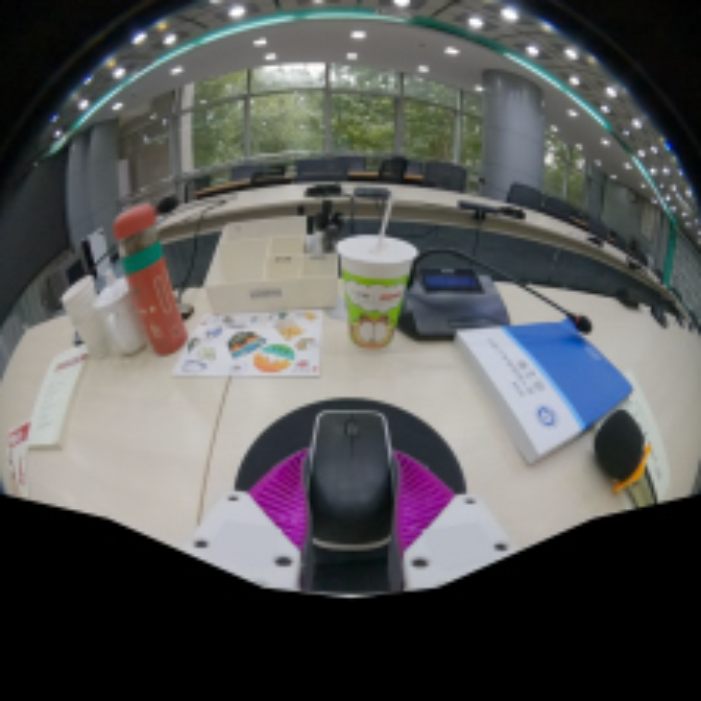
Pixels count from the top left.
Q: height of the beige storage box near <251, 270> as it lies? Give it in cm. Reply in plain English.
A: Its top is 10.6 cm up.
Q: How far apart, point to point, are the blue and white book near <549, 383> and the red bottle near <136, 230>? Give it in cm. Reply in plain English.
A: I'd say 55.7 cm.
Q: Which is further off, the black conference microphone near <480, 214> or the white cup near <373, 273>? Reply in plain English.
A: The black conference microphone is further away.
